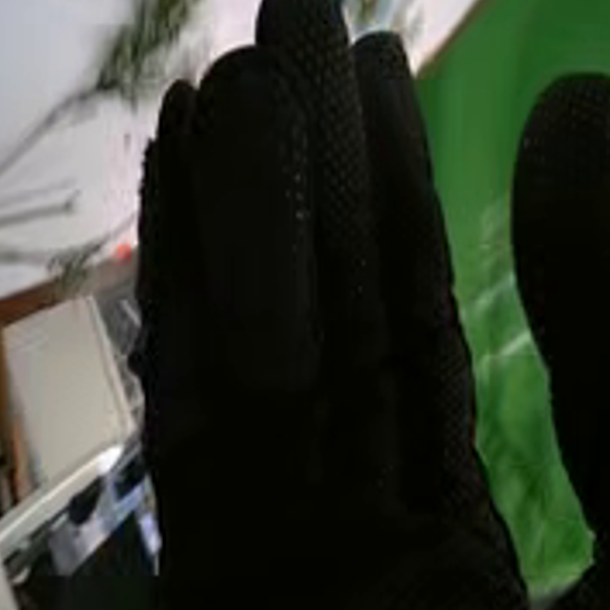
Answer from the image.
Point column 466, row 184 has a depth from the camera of 1.27 m.
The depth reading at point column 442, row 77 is 1.27 m.
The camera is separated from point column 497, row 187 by 1.23 m.
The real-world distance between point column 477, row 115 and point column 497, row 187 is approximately 0.15 m.
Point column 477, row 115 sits 1.24 m from the camera.
